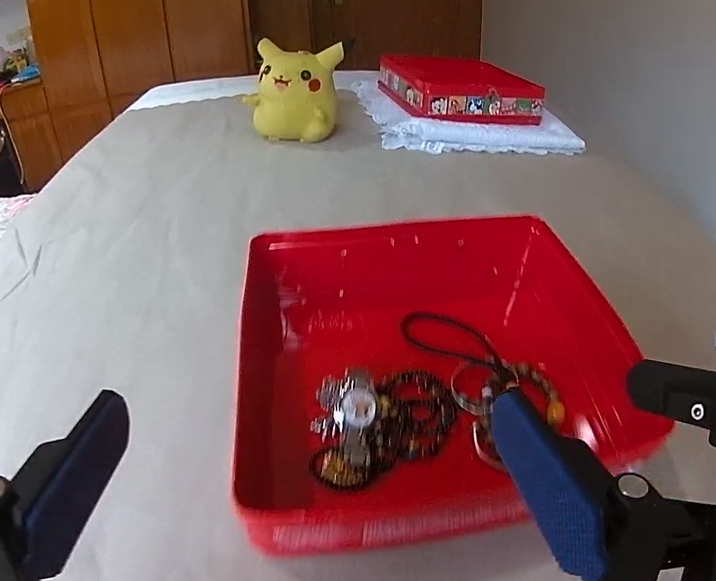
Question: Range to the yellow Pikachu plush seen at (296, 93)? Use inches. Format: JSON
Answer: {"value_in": 23.1}

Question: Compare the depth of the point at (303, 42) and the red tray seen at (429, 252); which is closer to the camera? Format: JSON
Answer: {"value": "red tray seen at (429, 252)"}

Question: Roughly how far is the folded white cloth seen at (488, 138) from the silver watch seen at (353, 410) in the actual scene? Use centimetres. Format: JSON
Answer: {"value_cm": 51.7}

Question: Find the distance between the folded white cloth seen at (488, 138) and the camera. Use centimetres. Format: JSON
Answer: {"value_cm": 64.5}

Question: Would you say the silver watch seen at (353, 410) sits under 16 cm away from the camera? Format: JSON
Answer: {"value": false}

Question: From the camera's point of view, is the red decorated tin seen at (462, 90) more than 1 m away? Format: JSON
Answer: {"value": false}

